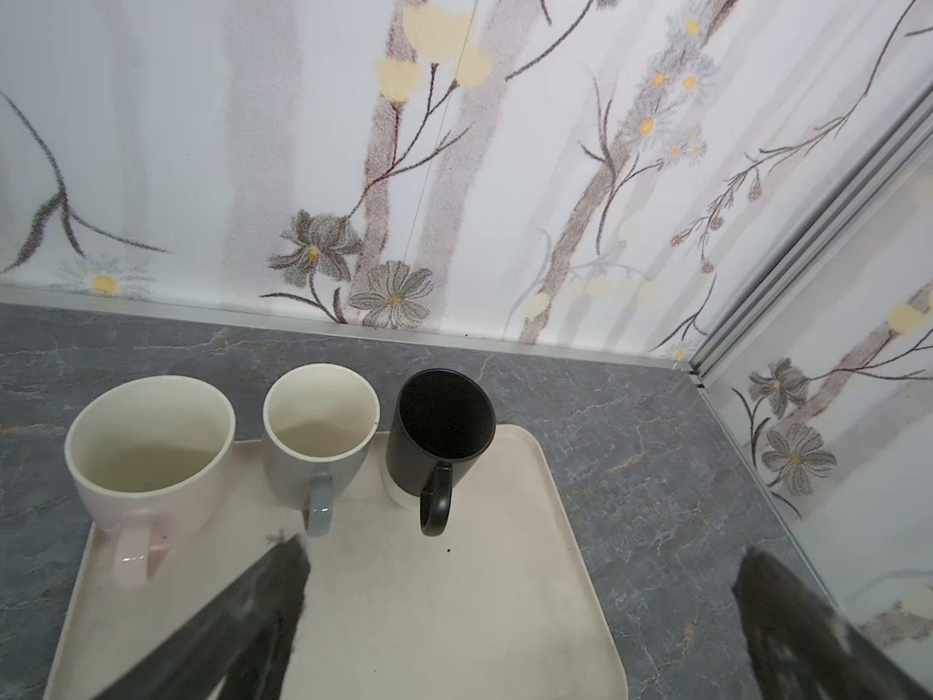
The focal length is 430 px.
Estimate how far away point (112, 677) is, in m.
0.256
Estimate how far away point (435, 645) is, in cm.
33.2
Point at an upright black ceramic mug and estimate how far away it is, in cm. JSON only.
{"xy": [438, 429], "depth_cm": 40.9}
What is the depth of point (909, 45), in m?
0.529
